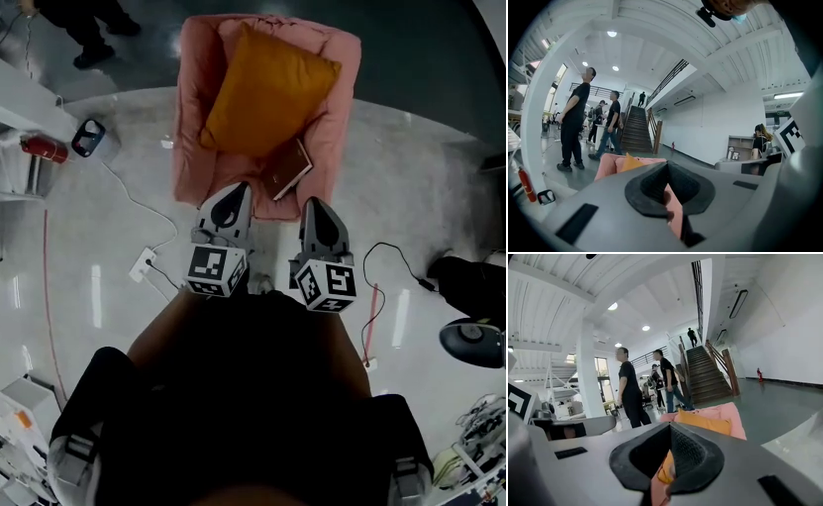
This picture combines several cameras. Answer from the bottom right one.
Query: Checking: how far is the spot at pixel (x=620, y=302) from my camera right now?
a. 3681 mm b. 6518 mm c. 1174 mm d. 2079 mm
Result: a. 3681 mm
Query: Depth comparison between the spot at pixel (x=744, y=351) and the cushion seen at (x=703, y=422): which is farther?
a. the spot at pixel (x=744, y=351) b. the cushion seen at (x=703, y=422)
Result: a. the spot at pixel (x=744, y=351)
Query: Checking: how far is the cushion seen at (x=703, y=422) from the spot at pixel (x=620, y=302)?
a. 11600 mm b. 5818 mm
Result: b. 5818 mm
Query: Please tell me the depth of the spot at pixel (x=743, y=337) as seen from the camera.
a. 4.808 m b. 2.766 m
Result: b. 2.766 m
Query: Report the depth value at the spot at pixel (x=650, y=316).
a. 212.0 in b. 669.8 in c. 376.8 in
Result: a. 212.0 in
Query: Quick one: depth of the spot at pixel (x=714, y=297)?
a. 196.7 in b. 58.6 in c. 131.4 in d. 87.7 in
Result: b. 58.6 in
